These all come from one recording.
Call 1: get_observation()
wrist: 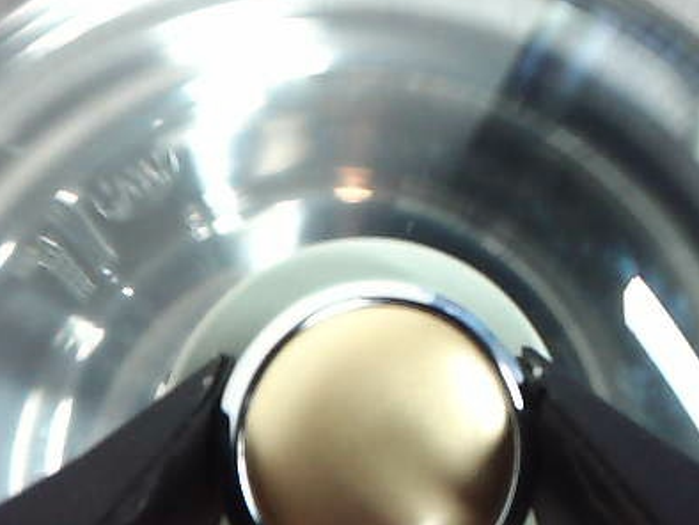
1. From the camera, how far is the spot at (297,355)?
The camera is 0.108 m from the spot at (297,355).
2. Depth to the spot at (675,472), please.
Depth: 0.091 m.
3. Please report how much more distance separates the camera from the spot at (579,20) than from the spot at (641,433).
I'd say 0.096 m.
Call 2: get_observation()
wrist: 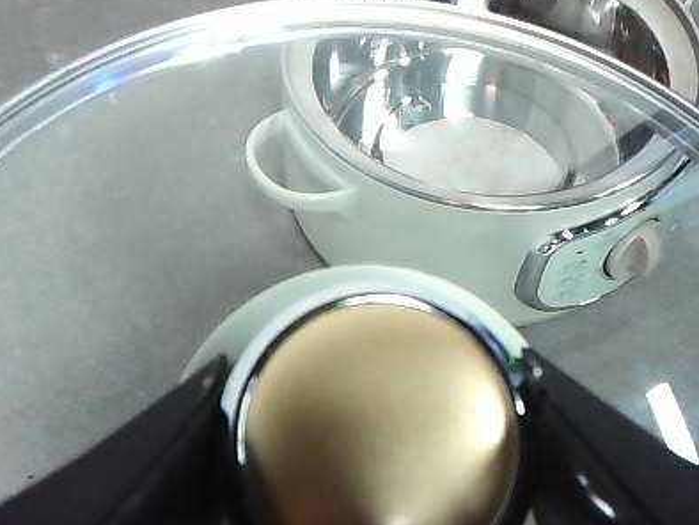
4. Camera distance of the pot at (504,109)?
It's roughly 0.559 m from the lens.
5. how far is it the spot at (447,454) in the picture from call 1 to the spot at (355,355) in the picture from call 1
Close to 0.017 m.
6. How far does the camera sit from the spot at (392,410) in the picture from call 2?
Its depth is about 0.106 m.
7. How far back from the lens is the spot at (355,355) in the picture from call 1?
Approximately 0.107 m.
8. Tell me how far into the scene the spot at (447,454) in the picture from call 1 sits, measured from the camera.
Roughly 0.103 m.
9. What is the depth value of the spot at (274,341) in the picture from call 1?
I'd say 0.109 m.
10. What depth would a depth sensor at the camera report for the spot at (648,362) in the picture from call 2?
Approximately 0.484 m.
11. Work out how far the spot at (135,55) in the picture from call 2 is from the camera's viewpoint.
The spot at (135,55) in the picture from call 2 sits about 0.181 m away.
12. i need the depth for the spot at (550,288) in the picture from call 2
Somewhere near 0.422 m.
